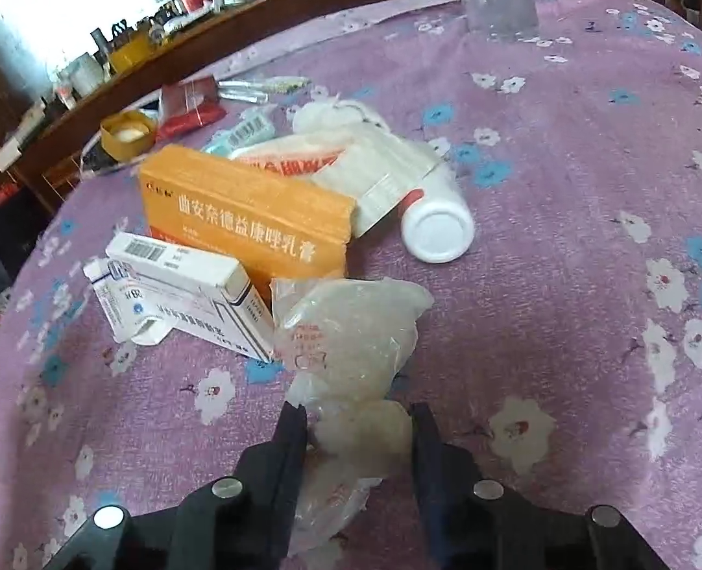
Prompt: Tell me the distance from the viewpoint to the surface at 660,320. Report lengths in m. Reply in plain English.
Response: The depth of the surface at 660,320 is 0.122 m.

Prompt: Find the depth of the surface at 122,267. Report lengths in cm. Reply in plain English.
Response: From the viewpoint of this photo, the surface at 122,267 is 19.0 cm away.

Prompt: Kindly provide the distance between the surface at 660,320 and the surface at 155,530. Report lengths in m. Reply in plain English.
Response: The segment joining the surface at 660,320 and the surface at 155,530 has a length of 0.178 m.

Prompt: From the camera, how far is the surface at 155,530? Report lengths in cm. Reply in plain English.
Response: Along the camera's viewing axis, the surface at 155,530 is 6.4 cm out.

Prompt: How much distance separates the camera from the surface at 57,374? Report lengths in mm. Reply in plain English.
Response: In this image, the depth of the surface at 57,374 is roughly 225 mm.

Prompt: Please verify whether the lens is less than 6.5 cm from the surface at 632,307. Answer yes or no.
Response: No.

